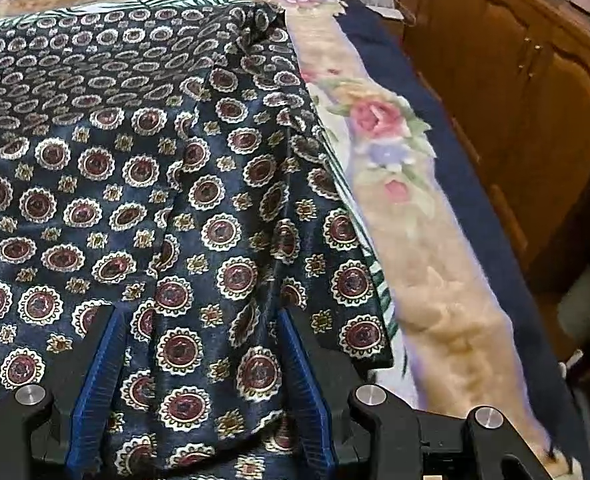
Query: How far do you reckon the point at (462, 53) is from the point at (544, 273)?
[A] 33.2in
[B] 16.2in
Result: A
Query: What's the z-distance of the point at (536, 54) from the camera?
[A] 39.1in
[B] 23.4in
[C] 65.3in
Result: A
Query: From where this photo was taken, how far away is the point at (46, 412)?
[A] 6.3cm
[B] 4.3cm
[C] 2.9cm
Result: A
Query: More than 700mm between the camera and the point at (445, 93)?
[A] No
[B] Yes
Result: B
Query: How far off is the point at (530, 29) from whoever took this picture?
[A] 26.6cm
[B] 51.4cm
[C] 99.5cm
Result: C
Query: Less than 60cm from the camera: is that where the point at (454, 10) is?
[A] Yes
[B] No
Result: B
